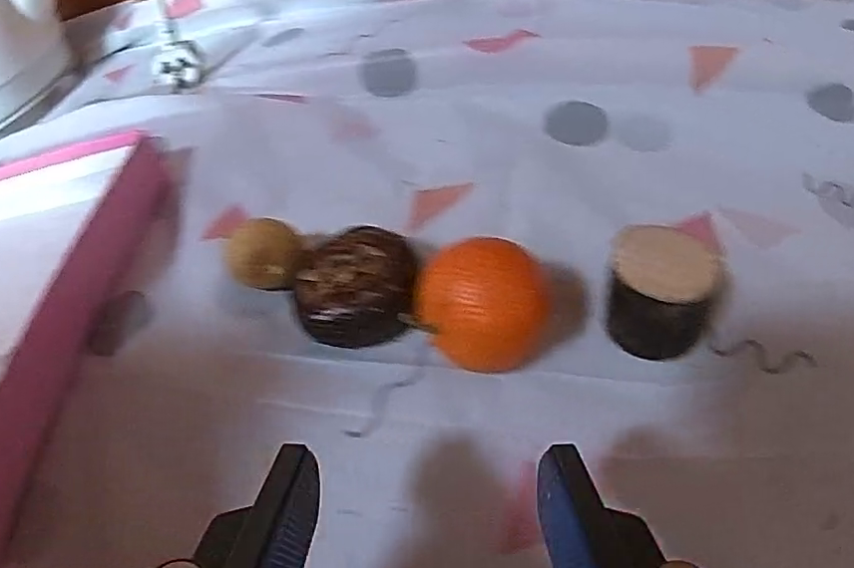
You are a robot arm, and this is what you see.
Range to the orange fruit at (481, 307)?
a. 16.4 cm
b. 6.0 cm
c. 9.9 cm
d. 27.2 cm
a
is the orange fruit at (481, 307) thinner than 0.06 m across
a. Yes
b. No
a
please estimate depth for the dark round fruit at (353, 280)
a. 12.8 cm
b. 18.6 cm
b
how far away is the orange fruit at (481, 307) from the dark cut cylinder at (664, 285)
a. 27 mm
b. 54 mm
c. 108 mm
b
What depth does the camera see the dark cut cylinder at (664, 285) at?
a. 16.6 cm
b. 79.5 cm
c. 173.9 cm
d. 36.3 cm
a
